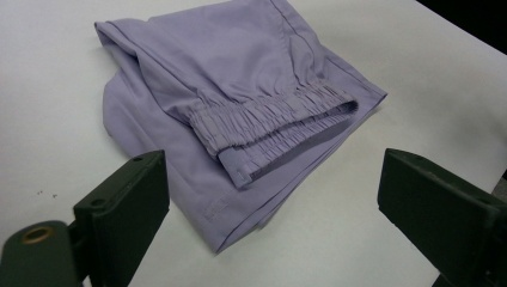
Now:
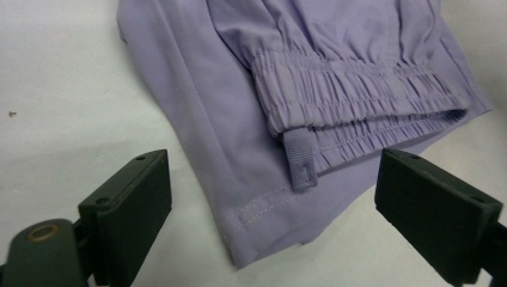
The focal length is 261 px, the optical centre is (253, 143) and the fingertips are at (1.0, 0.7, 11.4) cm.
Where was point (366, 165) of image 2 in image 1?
[296, 161]
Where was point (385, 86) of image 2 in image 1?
[286, 105]
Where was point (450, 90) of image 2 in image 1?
[337, 92]
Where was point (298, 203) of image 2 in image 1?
[244, 197]
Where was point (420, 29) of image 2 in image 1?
[305, 62]
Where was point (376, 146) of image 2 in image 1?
[291, 145]
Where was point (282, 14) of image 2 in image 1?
[198, 88]
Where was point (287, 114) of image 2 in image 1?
[215, 143]
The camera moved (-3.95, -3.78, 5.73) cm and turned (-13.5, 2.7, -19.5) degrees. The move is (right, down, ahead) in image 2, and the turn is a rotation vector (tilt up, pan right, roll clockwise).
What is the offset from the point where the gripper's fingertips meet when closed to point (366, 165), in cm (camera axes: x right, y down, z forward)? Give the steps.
Same point in image 1: (296, 161)
Lens distortion: small
Corrected for the turn = (296, 161) rotated by (13.5, -2.7, 19.5) degrees = (286, 112)
Parallax in x = 286 - 366 = -80 px
Pixels from centre = 286 - 253 = 33 px
Depth = (focal length * move right - pixels from centre * move ahead) / parallax = (261 * (-3.95) - 33 * 5.73) / (-80) = (-1030.95 - 189.09) / (-80) = -1220.04 / (-80) = 15.3 cm
Right of the camera = (x - centre x) * depth / focal length = (366 - 253) * 15.3 / 261 = 6.6 cm
Down from the camera = (y - centre y) * depth / focal length = (165 - 143) * 15.3 / 261 = 1.3 cm
From the fingertips = (right, down, depth) - fingertips = (6.6, 1.3, 15.3) - (1.0, 0.7, 11.4) = (5.6, 0.6, 3.9) cm
Would closing now pinch that exact spot? no
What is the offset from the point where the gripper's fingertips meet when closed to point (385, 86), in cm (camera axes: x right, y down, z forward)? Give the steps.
Same point in image 1: (286, 105)
Lens distortion: small
Corrected for the turn = (286, 105) rotated by (13.5, -2.7, 19.5) degrees = (297, 53)
Parallax in x = 297 - 385 = -88 px
Pixels from centre = 297 - 253 = 44 px
Depth = (focal length * move right - pixels from centre * move ahead) / parallax = (261 * (-3.95) - 44 * 5.73) / (-88) = (-1030.95 - 252.12) / (-88) = -1283.07 / (-88) = 14.6 cm
Right of the camera = (x - centre x) * depth / focal length = (385 - 253) * 14.6 / 261 = 7.4 cm
Down from the camera = (y - centre y) * depth / focal length = (86 - 143) * 14.6 / 261 = -3.2 cm
From the fingertips = (right, down, depth) - fingertips = (7.4, -3.2, 14.6) - (1.0, 0.7, 11.4) = (6.4, -3.9, 3.2) cm
Would closing now pinch that exact spot? no
